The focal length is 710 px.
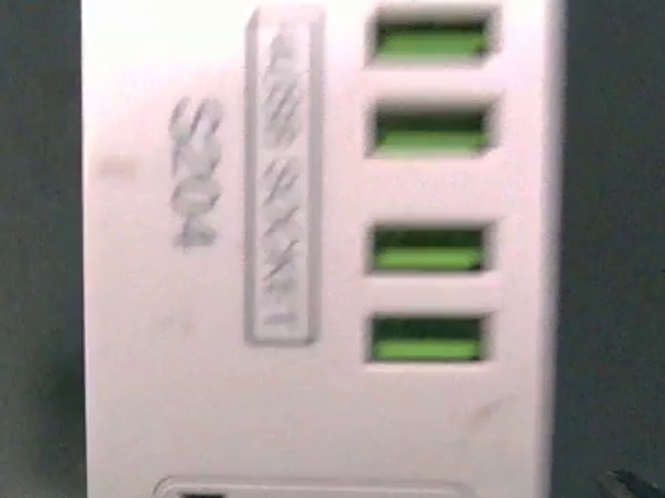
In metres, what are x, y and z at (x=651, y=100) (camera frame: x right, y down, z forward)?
(0.046, -0.021, 0.107)

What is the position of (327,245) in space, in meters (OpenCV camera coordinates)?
(-0.001, 0.000, 0.075)

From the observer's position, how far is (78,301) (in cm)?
10.4

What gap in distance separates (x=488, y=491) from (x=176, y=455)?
0.034 meters

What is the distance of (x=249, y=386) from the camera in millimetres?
75

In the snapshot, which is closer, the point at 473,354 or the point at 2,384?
the point at 473,354

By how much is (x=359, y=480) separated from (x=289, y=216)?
29 mm

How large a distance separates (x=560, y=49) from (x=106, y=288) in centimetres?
7.3

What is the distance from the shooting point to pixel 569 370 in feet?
0.354

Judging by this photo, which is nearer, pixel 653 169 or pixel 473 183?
pixel 473 183

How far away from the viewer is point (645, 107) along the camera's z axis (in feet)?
0.351

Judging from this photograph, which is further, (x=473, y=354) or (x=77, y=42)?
(x=77, y=42)

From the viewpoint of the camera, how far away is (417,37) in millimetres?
76

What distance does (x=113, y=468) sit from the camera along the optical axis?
0.248 ft

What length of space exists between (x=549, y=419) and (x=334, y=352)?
0.156ft

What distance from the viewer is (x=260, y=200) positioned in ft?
0.245

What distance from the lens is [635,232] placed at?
0.108 m

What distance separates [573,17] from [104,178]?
0.235ft

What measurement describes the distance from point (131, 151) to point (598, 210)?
0.069 metres

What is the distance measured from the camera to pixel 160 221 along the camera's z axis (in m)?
0.074

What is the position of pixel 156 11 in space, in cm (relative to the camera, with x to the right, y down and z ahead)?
(-1.8, -2.5, 7.3)
